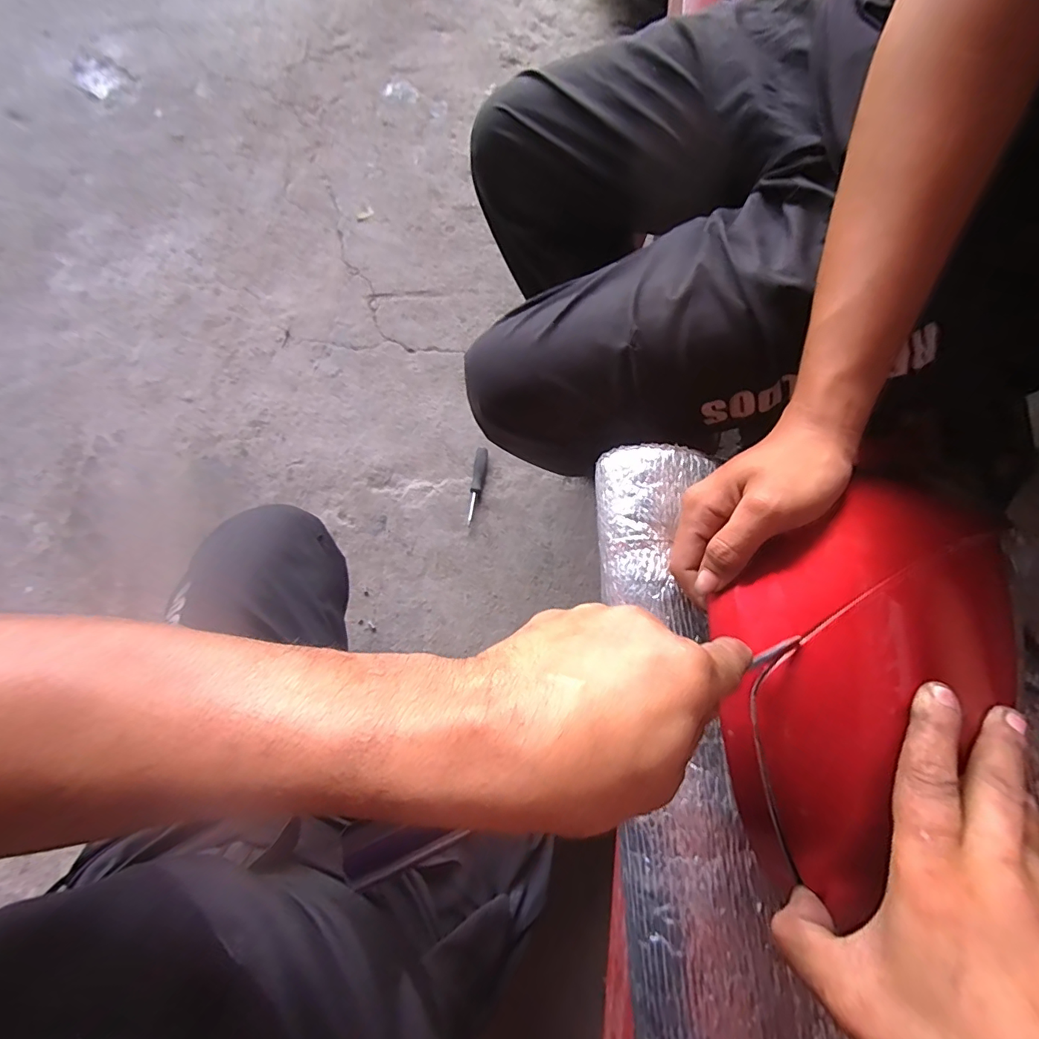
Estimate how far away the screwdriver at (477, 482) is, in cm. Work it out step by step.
Edge pixels: (480, 446), (470, 526)
True size parallel to the image plane ~ 14.1 cm
Size in pixels = sqrt((480 - 470)**2 + (526 - 446)**2) = 81 px
Focal length ~ 480 px
Distance = focal length * true size / size in pixels = 480 * 14.1 / 81 = 83.6 cm
